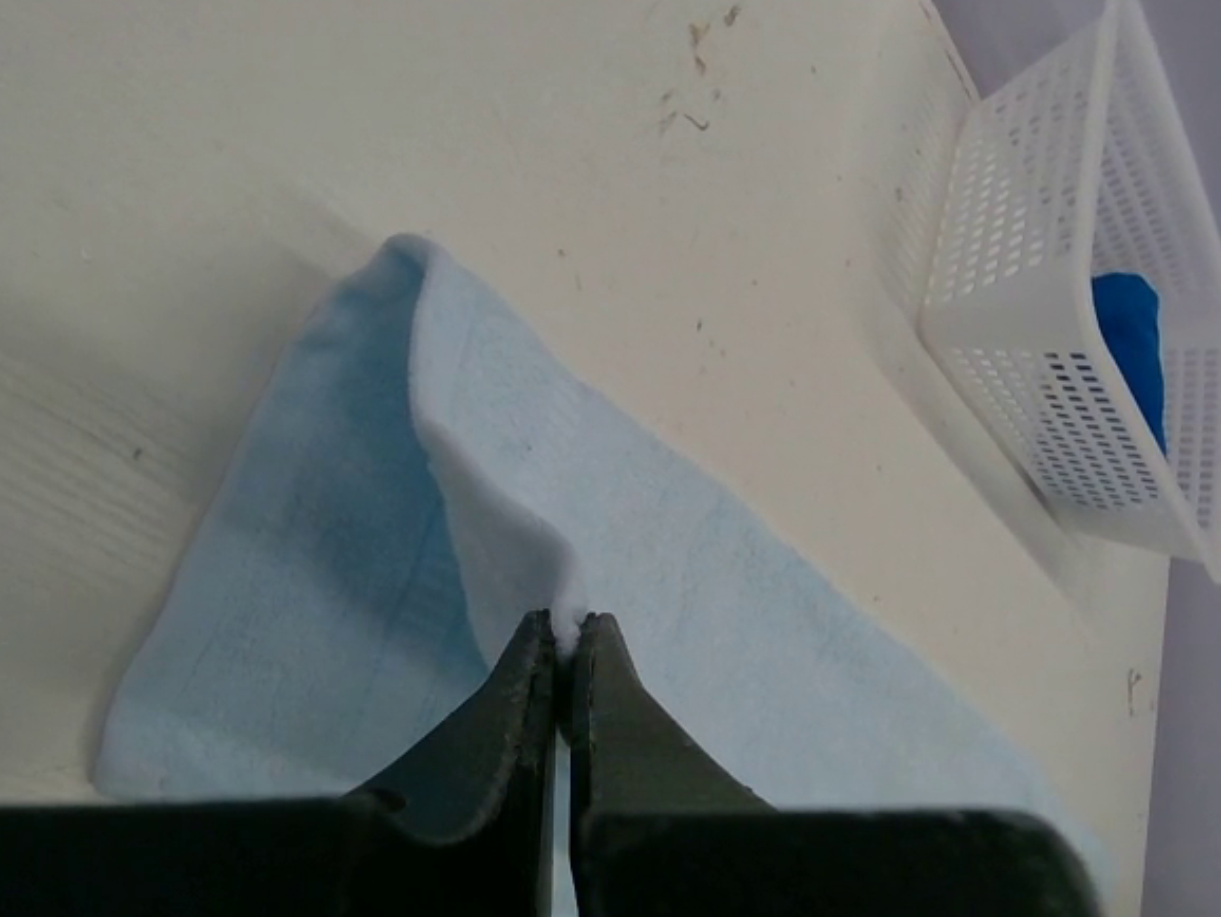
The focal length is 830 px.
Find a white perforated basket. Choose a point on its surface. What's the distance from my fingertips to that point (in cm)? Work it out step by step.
Where the fingertips would meet: at (576, 618), depth ≈ 14.8 cm
White perforated basket: at (1076, 178), depth ≈ 41.4 cm
Ahead = object depth - fingertip depth = 41.4 - 14.8 = 26.6 cm
Right of the fingertips ≈ 23.9 cm
Down from the fingertips ≈ -17.9 cm
Total distance = √(ahead² + right² + down²) = √(26.6² + 23.9² + (-17.9)²) = 40.0 cm
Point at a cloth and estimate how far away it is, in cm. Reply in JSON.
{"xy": [1122, 296], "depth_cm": 60.3}
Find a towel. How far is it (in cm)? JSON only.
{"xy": [427, 487], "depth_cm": 25.0}
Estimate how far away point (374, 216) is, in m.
0.249
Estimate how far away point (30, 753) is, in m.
0.182
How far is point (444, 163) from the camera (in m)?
0.267
